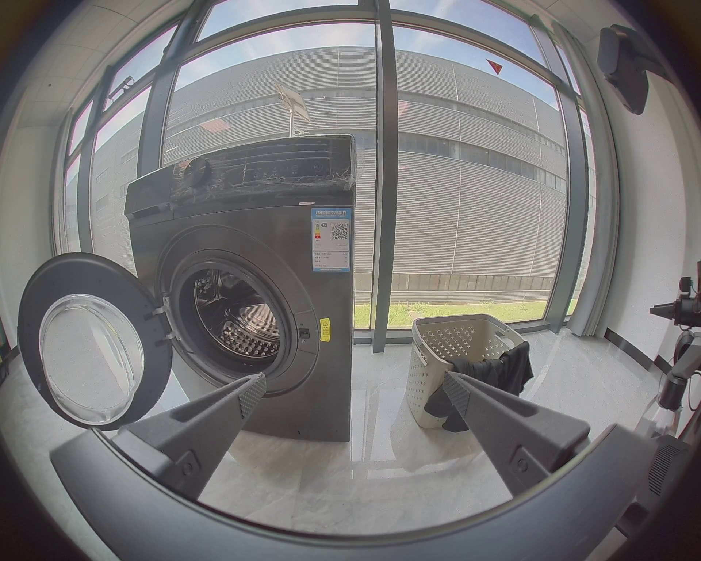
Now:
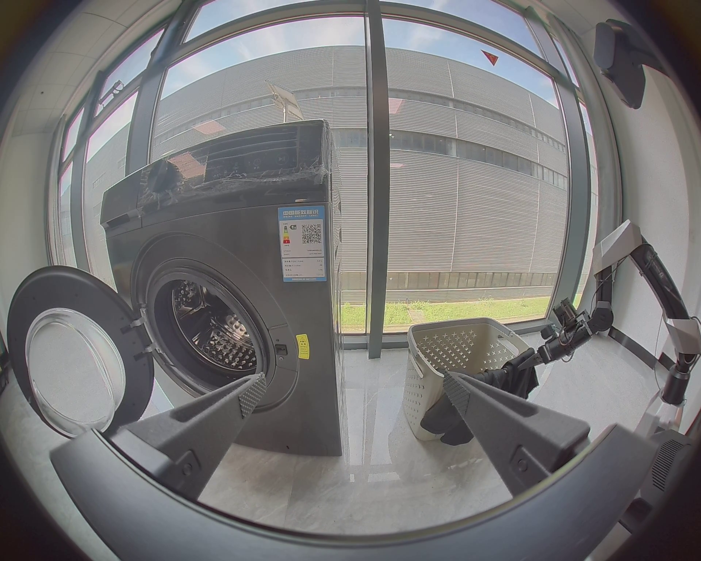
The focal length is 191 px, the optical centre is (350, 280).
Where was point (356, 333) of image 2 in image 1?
[361, 329]
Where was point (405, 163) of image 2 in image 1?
[409, 164]
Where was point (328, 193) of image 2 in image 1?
[354, 198]
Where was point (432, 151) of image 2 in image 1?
[436, 154]
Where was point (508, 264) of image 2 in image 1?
[506, 266]
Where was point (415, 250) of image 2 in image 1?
[418, 250]
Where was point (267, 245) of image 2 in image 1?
[299, 239]
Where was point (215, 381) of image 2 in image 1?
[234, 368]
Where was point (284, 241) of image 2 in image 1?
[315, 236]
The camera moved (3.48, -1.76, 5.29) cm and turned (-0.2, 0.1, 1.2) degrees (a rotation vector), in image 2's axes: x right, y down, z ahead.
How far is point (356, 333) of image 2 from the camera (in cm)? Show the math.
Same point in image 1: (361, 329)
Lens distortion: small
With the camera's turn undone = (361, 329) rotated by (0.2, -0.1, -1.2) degrees = (362, 328)
Shift in x = 362 − 356 = 6 px, too small to triangulate
Depth by eye ≈ 109.8 cm
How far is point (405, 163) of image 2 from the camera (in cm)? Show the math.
Same point in image 1: (409, 164)
Lens distortion: too large to triangulate
Depth by eye ≈ 81.0 cm
